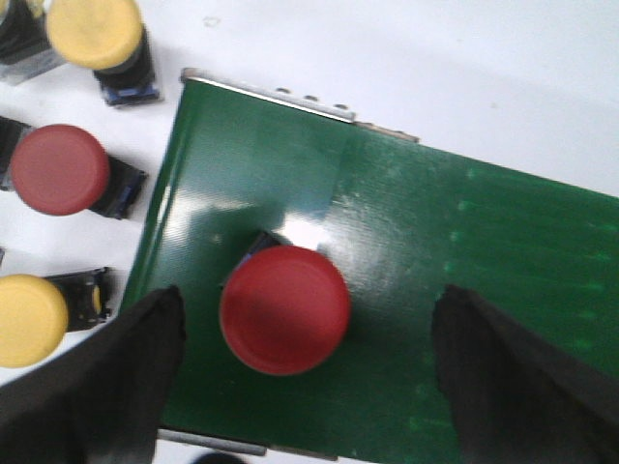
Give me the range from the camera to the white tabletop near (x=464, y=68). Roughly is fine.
30 cm
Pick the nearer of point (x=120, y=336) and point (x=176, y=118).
point (x=120, y=336)
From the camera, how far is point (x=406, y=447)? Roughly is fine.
22 cm
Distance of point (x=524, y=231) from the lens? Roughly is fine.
23 cm
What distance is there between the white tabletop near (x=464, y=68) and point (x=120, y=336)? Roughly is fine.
27 cm
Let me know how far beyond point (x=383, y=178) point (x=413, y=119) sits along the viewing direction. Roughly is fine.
7 cm
